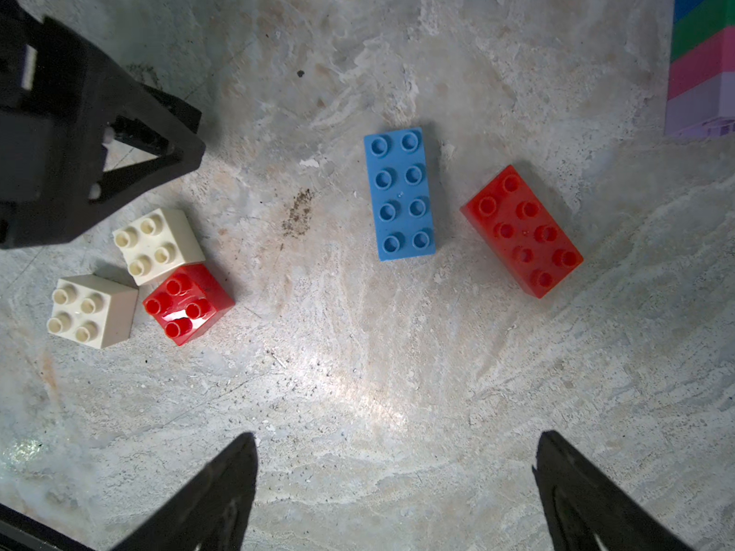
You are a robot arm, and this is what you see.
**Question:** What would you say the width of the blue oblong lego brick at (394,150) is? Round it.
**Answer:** 3 centimeters

